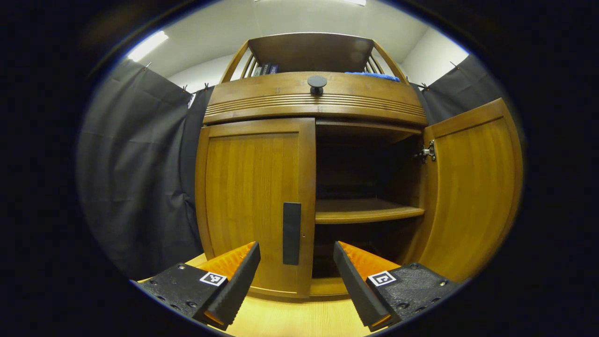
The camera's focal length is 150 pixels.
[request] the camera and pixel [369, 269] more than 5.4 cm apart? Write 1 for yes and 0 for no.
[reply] 1
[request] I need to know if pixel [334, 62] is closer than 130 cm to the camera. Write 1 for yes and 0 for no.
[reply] 1
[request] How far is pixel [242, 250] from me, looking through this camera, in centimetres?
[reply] 11.3
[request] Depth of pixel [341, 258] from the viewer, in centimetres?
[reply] 11.3
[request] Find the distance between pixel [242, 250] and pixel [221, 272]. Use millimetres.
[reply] 42
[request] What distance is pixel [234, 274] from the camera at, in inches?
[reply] 2.9
